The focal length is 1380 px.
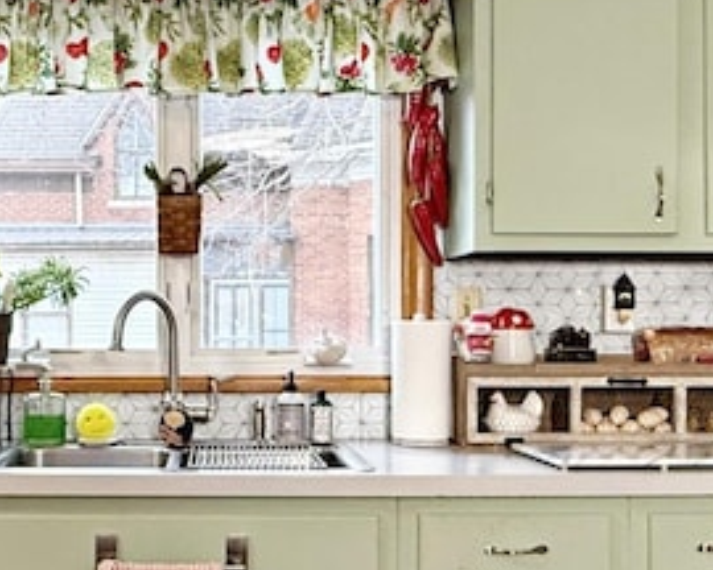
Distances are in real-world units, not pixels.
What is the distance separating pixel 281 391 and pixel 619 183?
3.19 feet

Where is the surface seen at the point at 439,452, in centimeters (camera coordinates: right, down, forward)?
(19, 39, 325)

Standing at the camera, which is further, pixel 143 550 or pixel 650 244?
pixel 650 244

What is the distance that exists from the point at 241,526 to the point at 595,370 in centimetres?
107

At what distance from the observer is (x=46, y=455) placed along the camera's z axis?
3.27 m

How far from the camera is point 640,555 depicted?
2.85 m

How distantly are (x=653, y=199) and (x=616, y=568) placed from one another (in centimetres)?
89

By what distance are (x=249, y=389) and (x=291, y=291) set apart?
0.94 feet

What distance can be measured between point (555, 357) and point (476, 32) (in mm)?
820

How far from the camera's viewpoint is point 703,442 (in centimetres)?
340

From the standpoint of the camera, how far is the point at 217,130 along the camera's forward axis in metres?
3.59

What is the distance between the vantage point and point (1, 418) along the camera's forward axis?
342cm

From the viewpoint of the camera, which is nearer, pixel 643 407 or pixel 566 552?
pixel 566 552

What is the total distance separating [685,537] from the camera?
9.38 ft

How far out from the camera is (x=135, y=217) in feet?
11.7

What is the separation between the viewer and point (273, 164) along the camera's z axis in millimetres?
3605

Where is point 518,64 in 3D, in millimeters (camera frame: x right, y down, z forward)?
(373, -510, 3253)

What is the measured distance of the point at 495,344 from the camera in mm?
3450

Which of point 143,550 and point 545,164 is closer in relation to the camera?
point 143,550

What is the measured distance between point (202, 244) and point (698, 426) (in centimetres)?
132

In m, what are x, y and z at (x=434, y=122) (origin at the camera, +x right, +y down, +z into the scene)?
(0.19, -0.41, 3.51)
